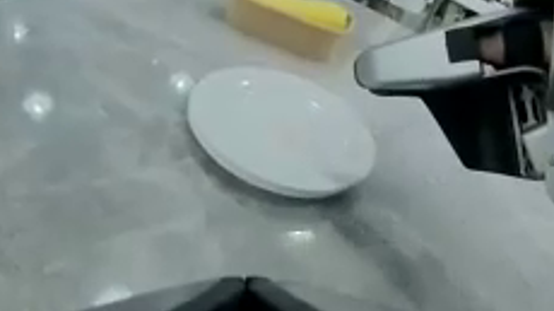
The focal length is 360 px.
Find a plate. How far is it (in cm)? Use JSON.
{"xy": [283, 131], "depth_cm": 30.7}
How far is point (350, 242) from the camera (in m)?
0.232
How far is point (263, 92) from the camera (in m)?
0.346
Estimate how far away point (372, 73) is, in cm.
22.8
